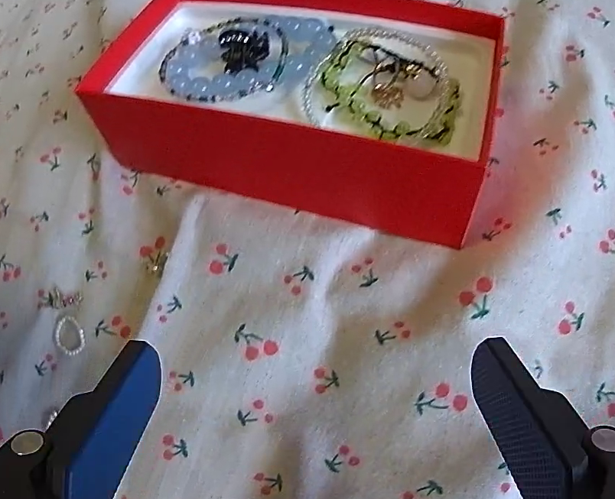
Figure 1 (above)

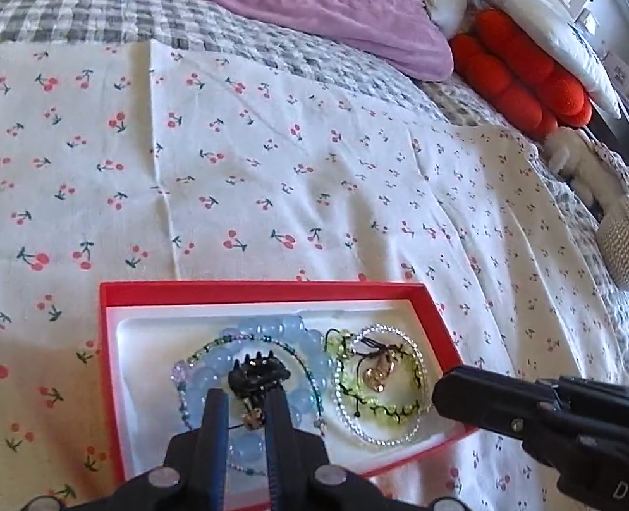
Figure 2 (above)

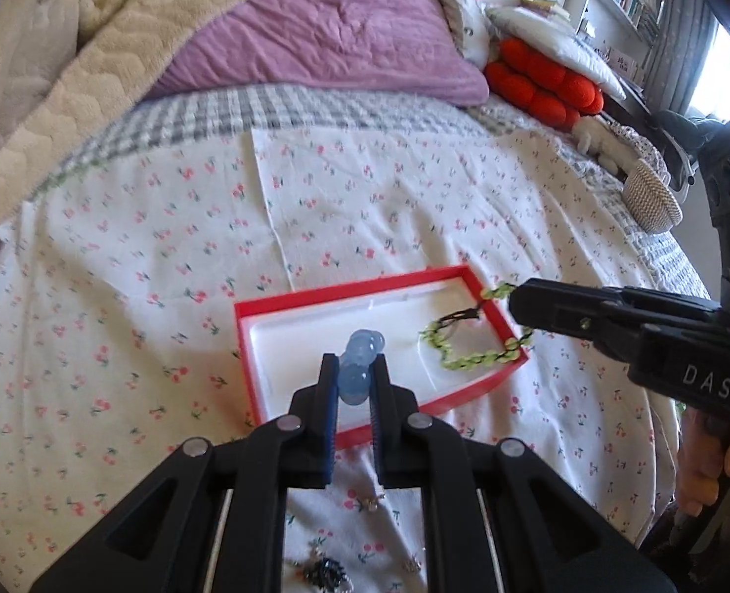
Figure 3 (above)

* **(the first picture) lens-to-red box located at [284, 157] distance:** 17.7 centimeters
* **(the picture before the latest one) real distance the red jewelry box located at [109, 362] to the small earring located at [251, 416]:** 5.9 centimeters
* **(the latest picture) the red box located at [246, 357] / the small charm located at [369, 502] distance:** 12.4 centimeters
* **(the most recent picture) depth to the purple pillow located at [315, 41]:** 42.2 centimeters
